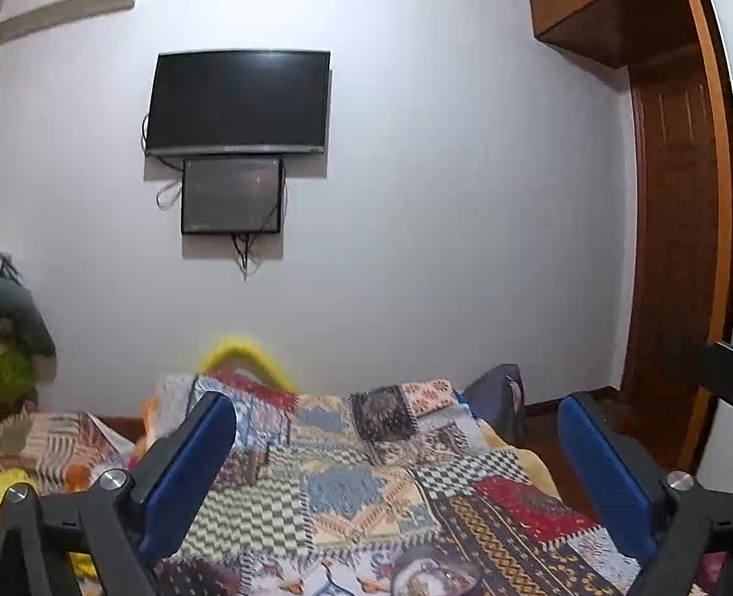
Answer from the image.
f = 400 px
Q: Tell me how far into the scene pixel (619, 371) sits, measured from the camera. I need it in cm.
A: 201.0cm
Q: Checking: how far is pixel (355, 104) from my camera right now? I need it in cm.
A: 153.2cm
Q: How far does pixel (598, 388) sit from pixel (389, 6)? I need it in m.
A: 2.392m
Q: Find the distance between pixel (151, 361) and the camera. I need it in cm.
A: 150.5cm
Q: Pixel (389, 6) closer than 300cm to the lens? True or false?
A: true
